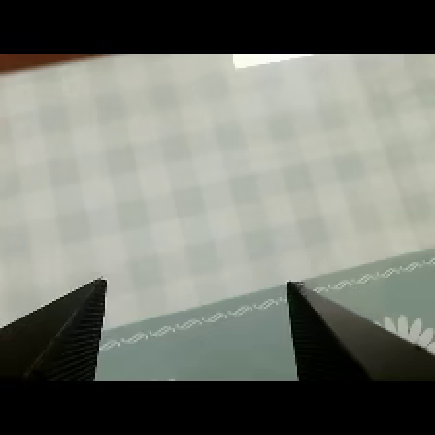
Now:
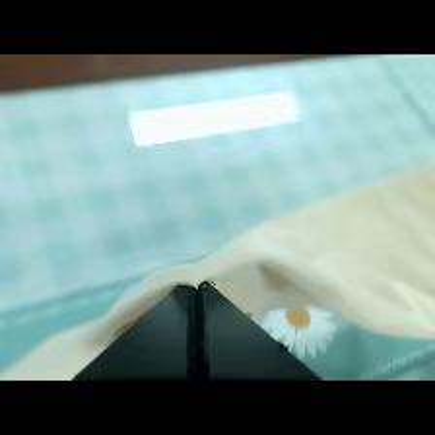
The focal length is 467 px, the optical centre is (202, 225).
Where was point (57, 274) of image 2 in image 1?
[145, 293]
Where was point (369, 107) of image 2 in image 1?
out of view
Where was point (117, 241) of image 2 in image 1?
[210, 257]
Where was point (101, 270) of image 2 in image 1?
[192, 290]
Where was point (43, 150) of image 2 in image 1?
[135, 146]
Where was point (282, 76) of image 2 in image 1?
out of view
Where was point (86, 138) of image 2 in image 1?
[181, 131]
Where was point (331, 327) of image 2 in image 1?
out of view
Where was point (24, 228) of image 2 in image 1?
[113, 238]
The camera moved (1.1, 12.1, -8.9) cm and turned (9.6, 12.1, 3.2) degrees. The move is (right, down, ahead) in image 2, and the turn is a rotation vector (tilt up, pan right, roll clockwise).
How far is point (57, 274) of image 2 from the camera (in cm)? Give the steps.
Same point in image 1: (145, 293)
Lens distortion: small
Corrected for the turn = (145, 293) rotated by (-9.6, -12.1, -3.2) degrees = (42, 388)
Parallax in y = 388 - 274 = 114 px
Pixels from centre = 388 - 225 = 163 px
Depth = (focal length × move down - pixels from centre × move ahead) / parallax = (467 × 12.1 - 163 × (-8.9)) / 114 = (5650.7 - (-1450.7)) / 114 = 7101.4 / 114 = 62.3 cm
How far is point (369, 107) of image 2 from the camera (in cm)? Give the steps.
Same point in image 1: out of view, so can't triangulate
Estimated depth ≈ 94.3 cm
